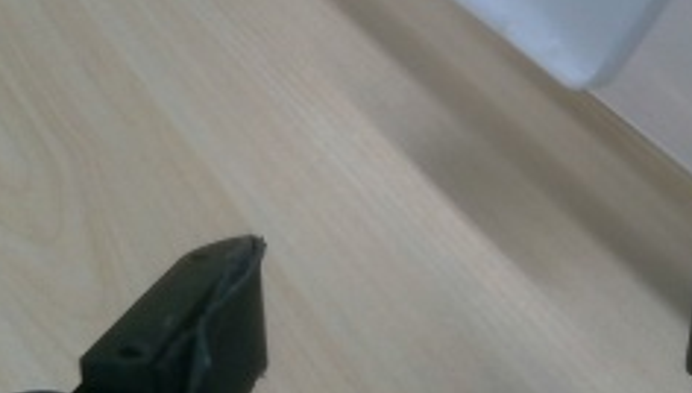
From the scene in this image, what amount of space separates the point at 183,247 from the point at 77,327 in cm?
3.4

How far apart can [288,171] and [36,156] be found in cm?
8.0

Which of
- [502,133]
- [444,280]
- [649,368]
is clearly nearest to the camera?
[649,368]

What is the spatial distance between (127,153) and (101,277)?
41 millimetres

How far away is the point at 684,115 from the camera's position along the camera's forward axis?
0.591 feet

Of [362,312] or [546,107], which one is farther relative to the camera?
[546,107]

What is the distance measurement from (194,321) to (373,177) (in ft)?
0.373

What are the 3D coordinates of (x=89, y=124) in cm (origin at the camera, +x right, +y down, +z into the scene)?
(-8.0, -2.2, 21.2)

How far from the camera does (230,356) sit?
84 mm

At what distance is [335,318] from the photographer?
166 mm

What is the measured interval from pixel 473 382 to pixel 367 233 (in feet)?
0.164

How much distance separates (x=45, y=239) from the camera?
0.629 feet

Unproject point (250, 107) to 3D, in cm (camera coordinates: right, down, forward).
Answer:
(-2.9, -2.8, 20.6)

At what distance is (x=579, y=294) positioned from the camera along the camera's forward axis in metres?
0.159

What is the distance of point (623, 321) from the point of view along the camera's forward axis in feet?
0.503

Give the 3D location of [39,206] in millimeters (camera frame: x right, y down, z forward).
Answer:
(-89, 3, 198)

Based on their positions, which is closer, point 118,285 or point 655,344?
point 655,344

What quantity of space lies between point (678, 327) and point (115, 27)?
0.663 feet

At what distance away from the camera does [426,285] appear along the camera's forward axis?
6.56 inches

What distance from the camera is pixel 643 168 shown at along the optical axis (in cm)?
17.4

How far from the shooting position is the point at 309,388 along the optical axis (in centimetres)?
15.8

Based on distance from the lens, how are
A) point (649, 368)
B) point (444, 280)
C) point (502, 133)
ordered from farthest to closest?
point (502, 133) → point (444, 280) → point (649, 368)

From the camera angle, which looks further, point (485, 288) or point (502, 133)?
point (502, 133)
